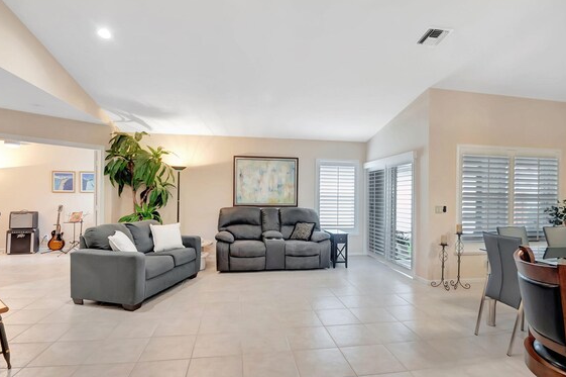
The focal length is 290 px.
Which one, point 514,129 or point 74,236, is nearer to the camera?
point 514,129

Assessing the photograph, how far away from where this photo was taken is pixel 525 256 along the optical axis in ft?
4.88

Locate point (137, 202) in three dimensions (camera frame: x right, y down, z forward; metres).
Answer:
(-2.86, 0.28, 5.63)

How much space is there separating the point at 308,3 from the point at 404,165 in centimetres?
302

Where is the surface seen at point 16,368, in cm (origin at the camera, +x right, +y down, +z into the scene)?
(-197, 133, 207)

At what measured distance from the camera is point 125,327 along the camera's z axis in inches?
108

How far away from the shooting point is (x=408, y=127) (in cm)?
475

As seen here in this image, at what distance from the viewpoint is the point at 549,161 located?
470 cm

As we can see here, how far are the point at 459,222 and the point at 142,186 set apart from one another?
558 cm

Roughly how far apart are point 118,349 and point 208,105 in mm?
3550

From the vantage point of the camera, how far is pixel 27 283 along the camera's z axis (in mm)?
3982

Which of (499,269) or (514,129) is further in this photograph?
(514,129)

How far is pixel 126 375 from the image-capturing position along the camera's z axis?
200 centimetres

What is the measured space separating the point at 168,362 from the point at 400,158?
4278mm

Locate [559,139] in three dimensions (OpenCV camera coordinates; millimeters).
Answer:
(4441, -773, 4748)

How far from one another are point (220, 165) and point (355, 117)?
9.08ft

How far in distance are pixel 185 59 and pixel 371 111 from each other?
9.87 ft

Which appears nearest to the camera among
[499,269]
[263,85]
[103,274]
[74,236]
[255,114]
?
[499,269]

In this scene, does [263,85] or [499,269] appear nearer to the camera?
[499,269]

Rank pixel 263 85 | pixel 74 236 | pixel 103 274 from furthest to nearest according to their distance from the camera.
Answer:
pixel 74 236 > pixel 263 85 > pixel 103 274

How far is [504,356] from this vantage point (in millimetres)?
2347

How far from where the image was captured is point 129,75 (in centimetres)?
392

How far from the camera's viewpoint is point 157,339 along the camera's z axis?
2.52 meters
